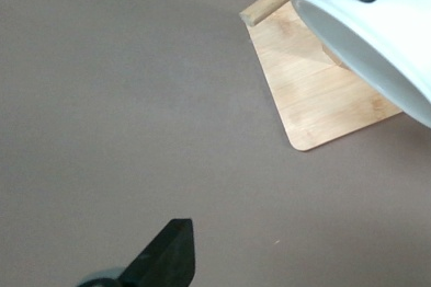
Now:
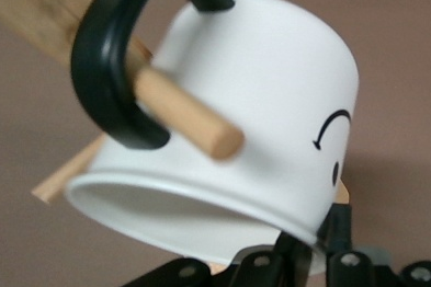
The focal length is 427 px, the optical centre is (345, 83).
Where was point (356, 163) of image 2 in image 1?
out of view
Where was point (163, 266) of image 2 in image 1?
on the gripper
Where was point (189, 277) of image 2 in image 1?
on the gripper
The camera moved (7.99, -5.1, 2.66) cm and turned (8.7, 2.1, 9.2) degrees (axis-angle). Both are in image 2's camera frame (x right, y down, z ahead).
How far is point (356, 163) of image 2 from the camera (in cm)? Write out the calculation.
Same point in image 1: out of view, so can't triangulate
Depth by eye ≈ 43.6 cm
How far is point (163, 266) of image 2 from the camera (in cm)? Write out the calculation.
Same point in image 1: it moves with the camera, so can't triangulate
Depth by eye ≈ 11.3 cm
